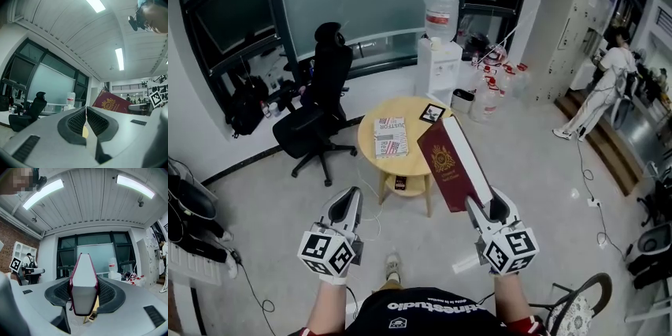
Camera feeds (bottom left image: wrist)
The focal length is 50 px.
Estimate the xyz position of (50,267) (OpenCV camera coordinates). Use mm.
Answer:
(-1370, 647, 1790)

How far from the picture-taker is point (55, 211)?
1.255 m

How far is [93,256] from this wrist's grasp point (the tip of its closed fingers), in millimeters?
1905

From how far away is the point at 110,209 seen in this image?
1.227m

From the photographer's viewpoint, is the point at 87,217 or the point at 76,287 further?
the point at 87,217

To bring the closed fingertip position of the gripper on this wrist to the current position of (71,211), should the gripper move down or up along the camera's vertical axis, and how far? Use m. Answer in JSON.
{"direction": "up", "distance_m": 1.401}

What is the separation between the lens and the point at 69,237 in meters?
2.343

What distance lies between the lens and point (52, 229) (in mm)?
2101

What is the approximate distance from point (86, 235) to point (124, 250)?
190.6 centimetres

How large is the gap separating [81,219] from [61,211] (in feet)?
2.628

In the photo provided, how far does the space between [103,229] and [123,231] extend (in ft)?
3.752

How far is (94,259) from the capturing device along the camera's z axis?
6.351 ft

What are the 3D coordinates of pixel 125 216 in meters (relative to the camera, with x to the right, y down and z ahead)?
(1.608, -1.437, 1.352)

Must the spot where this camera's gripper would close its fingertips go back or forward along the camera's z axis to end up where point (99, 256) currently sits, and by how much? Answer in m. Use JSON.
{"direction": "forward", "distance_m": 1.823}

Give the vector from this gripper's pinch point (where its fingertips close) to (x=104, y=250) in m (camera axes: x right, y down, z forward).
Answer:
(0.855, -0.102, 1.833)

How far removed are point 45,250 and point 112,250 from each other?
3.017 metres

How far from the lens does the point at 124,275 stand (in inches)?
69.74

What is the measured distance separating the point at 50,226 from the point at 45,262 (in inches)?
64.73

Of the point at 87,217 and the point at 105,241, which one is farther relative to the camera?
the point at 105,241

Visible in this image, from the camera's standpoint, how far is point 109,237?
6.893 feet

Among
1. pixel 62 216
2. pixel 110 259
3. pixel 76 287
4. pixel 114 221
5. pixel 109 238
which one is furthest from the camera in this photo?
pixel 109 238

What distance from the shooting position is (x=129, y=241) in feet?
5.975

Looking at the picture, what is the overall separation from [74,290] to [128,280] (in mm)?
2200

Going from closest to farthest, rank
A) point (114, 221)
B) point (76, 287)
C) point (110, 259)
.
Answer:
1. point (76, 287)
2. point (110, 259)
3. point (114, 221)

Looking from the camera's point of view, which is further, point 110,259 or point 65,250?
point 65,250

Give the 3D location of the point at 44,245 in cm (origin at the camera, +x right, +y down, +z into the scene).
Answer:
(-198.0, -32.0, 210.7)

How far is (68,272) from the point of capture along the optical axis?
206.7cm
